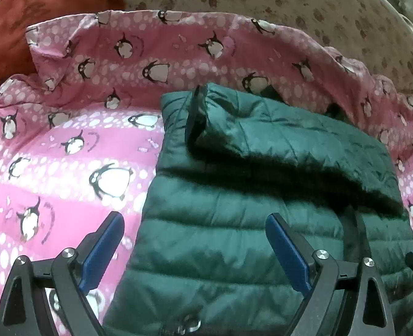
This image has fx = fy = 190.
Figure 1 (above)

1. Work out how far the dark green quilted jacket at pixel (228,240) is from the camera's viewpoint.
The dark green quilted jacket at pixel (228,240) sits about 138 millimeters away.
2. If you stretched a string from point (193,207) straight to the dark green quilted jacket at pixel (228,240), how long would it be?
approx 39 millimeters
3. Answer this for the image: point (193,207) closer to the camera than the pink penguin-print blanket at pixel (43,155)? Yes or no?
yes
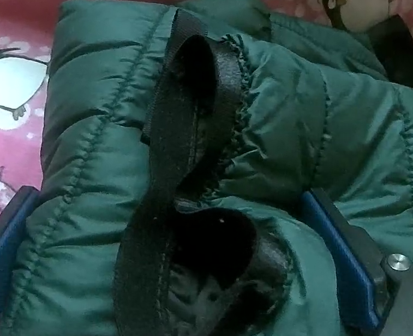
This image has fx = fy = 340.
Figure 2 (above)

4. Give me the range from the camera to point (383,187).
Its depth is about 113 millimeters.
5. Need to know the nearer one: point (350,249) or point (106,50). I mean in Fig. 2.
The nearer one is point (350,249).
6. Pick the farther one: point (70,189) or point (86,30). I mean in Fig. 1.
Point (86,30) is the more distant one.
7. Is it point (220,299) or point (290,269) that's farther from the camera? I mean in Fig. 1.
That's point (220,299).
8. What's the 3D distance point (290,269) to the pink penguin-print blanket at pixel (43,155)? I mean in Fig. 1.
Around 326 millimeters.
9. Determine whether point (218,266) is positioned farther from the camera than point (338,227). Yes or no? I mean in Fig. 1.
no
